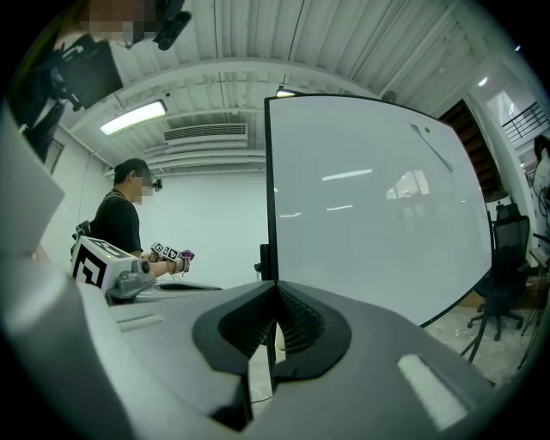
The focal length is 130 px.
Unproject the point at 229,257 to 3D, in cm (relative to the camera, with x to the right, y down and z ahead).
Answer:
(-82.0, 67.6, 214.3)

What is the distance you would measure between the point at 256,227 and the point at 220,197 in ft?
2.827

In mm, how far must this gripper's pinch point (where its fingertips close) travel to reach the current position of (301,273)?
209

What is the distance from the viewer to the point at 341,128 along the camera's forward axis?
35.5 cm

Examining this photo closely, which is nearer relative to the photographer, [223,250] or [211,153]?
[211,153]

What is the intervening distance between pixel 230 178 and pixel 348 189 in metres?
2.347

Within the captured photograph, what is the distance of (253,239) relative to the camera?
2.233 m

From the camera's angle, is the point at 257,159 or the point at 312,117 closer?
the point at 312,117

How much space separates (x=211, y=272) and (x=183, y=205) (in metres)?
1.344

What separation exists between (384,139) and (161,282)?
2.218 feet

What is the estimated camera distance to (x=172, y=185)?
7.002ft

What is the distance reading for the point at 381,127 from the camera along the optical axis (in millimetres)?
341

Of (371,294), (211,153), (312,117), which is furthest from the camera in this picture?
(211,153)

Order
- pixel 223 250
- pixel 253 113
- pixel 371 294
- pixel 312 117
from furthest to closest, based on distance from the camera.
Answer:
pixel 223 250
pixel 253 113
pixel 312 117
pixel 371 294

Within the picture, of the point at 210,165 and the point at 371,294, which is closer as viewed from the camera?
the point at 371,294

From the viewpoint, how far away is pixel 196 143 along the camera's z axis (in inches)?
65.55

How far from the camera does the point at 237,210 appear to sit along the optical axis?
225.4 centimetres

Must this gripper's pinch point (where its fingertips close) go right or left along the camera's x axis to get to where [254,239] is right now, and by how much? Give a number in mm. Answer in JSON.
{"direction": "left", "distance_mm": 379}

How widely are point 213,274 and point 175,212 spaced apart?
4.450 ft

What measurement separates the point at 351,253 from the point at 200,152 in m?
2.315

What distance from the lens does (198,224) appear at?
2131 mm

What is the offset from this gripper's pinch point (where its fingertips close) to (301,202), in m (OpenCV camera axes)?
(0.068, -0.094, 0.217)

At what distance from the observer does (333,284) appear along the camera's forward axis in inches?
10.84

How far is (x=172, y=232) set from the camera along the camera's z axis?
80.32 inches

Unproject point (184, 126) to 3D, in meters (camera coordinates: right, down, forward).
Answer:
(-1.407, -1.400, 1.479)

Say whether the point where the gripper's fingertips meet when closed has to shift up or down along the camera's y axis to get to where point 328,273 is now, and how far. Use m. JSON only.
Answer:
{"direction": "down", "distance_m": 0.077}

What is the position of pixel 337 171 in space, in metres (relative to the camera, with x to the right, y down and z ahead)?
(0.167, -0.131, 0.329)
